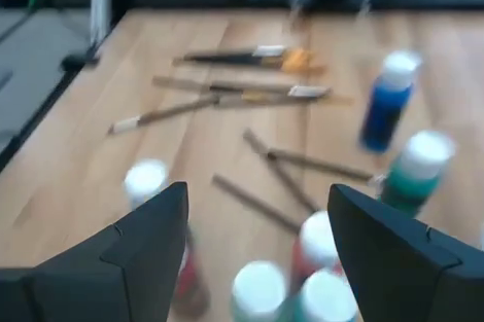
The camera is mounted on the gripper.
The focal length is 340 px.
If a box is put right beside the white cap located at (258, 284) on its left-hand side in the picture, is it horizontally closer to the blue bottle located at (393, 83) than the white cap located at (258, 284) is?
No
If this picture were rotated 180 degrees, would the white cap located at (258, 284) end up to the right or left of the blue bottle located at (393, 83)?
Right
